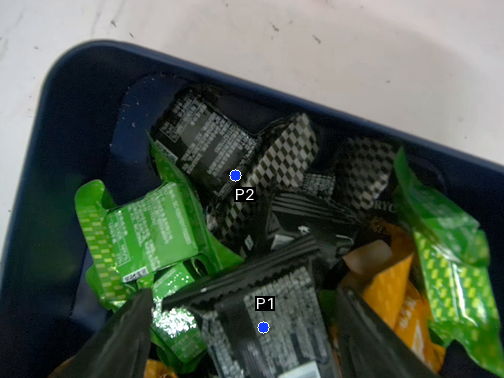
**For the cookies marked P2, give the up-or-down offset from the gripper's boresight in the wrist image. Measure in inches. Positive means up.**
1.2

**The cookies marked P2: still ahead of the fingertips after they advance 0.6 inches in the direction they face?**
yes

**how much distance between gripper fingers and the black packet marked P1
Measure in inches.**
0.4

